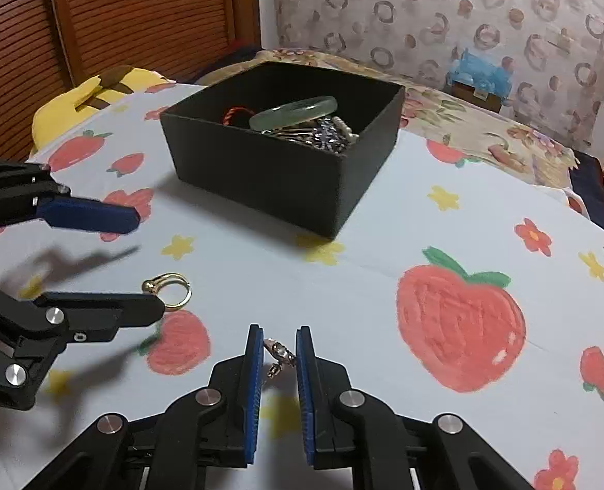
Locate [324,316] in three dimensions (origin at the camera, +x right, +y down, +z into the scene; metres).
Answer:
(0.011, 0.034, 0.151)

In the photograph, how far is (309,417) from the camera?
0.247 ft

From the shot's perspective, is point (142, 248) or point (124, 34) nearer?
point (142, 248)

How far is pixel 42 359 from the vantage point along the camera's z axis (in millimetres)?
72

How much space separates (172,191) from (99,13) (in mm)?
876

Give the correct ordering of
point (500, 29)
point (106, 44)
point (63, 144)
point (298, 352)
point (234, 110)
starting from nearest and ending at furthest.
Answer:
point (298, 352) → point (234, 110) → point (63, 144) → point (106, 44) → point (500, 29)

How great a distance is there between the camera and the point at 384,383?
0.419 ft

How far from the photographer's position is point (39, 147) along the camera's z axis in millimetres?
429

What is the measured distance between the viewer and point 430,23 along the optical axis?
4.714ft

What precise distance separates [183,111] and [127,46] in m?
0.882

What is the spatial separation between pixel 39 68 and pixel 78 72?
12.6 centimetres

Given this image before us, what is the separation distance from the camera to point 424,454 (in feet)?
0.211

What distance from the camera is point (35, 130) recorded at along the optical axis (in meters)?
0.434

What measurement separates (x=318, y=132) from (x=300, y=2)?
2175 millimetres

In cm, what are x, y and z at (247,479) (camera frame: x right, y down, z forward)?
(-2.0, 9.2, 9.9)

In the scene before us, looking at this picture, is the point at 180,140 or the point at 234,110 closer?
the point at 180,140

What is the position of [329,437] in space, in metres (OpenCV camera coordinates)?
(0.008, 0.048, 0.069)

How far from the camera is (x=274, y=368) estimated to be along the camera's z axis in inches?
5.04

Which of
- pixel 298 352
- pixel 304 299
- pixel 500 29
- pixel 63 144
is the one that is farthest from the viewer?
pixel 500 29

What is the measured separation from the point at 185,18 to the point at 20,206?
1136 mm

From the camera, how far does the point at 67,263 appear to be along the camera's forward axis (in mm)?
170

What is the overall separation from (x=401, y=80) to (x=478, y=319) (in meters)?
1.312

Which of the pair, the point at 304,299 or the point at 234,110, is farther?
the point at 234,110
